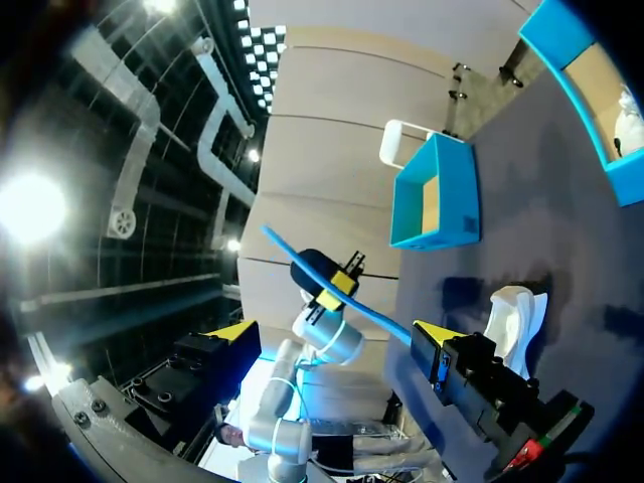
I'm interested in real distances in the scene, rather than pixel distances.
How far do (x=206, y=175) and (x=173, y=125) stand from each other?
1.73 metres

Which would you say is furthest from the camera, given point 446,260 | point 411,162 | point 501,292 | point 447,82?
point 447,82

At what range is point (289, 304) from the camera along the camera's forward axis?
1902 millimetres

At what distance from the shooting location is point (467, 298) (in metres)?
0.49

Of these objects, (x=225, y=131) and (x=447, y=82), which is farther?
(x=225, y=131)

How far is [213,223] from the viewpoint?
4867mm

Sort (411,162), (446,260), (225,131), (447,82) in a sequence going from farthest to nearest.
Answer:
(225,131) > (447,82) > (411,162) > (446,260)

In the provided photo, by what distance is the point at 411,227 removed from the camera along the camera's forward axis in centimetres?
83.5

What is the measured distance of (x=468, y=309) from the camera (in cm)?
47.6

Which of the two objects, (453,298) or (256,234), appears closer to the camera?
(453,298)

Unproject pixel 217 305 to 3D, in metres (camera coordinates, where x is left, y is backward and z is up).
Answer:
(3.547, -5.471, -1.731)

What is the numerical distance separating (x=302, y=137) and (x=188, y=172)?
11.212ft

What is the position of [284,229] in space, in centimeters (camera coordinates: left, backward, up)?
(46.8, -185.8, 15.8)

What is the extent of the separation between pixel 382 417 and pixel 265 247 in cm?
254.6

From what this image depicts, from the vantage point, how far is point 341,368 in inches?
77.94

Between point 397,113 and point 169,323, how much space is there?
5.71 m

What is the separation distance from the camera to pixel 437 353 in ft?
0.27

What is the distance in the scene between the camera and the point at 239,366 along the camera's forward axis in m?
0.08

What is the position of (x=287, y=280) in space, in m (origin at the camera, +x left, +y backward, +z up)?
(0.429, -1.800, -0.285)

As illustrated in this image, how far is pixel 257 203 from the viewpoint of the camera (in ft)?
6.29

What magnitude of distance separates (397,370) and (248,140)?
6.12m

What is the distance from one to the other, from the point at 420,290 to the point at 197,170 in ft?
16.52

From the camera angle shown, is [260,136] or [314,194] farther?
[260,136]
